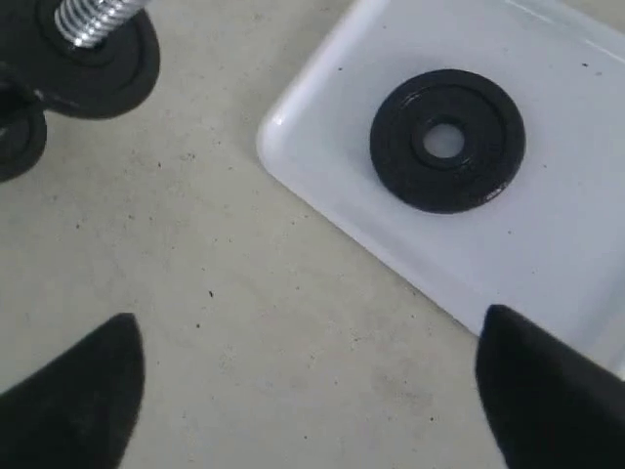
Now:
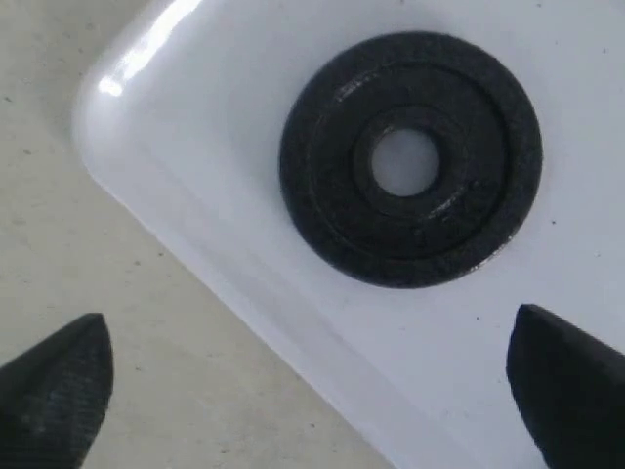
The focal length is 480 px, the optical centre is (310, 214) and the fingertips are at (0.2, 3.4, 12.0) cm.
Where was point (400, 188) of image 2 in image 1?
[442, 154]
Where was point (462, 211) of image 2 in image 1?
[480, 162]
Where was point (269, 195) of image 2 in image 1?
[364, 167]
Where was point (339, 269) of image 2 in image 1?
[409, 202]
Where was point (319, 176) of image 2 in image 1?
[393, 151]
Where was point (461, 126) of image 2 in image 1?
[473, 116]
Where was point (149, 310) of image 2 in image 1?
[302, 250]
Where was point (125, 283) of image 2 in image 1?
[287, 235]
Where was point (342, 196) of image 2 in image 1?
[407, 161]
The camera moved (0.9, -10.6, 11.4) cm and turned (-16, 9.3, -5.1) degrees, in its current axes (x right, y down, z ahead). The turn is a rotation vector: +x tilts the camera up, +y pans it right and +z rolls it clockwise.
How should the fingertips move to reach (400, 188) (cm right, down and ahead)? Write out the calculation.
Match in image 1: (442, 154)
Lens distortion: small
Without the rotation = (442, 154) rotated by (16, -9.3, 5.1) degrees = (378, 23)
Parallax in y = 23 - 188 = -165 px
Pixels from centre = 23 - 214 = -191 px
Depth = (focal length * move down - pixels from centre * move ahead) / parallax = (480 * (-10.6) - (-191) * 11.4) / (-165) = (-5088 - (-2177.4)) / (-165) = -2910.6 / (-165) = 17.6 cm
Right of the camera = (x - centre x) * depth / focal length = (400 - 310) * 17.6 / 480 = 3.3 cm
Down from the camera = (y - centre y) * depth / focal length = (188 - 214) * 17.6 / 480 = -1.0 cm
Offset = (right, down, depth) - fingertips = (3.3, -1.0, 17.6) - (0.2, 3.4, 12.0) = (3.1, -4.4, 5.6) cm
Between the fingers? no
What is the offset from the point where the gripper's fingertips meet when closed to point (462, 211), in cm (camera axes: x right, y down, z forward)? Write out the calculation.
Match in image 1: (480, 162)
Lens distortion: small
Without the rotation = (480, 162) rotated by (16, -9.3, 5.1) degrees = (414, 37)
Parallax in y = 37 - 211 = -174 px
Pixels from centre = 37 - 214 = -177 px
Depth = (focal length * move down - pixels from centre * move ahead) / parallax = (480 * (-10.6) - (-177) * 11.4) / (-174) = (-5088 - (-2017.8)) / (-174) = -3070.2 / (-174) = 17.6 cm
Right of the camera = (x - centre x) * depth / focal length = (462 - 310) * 17.6 / 480 = 5.6 cm
Down from the camera = (y - centre y) * depth / focal length = (211 - 214) * 17.6 / 480 = -0.1 cm
Offset = (right, down, depth) - fingertips = (5.6, -0.1, 17.6) - (0.2, 3.4, 12.0) = (5.4, -3.5, 5.6) cm
Between the fingers? no
